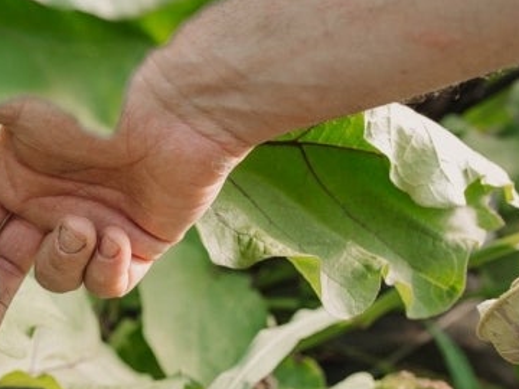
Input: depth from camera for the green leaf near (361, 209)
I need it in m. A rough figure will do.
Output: about 0.82 m
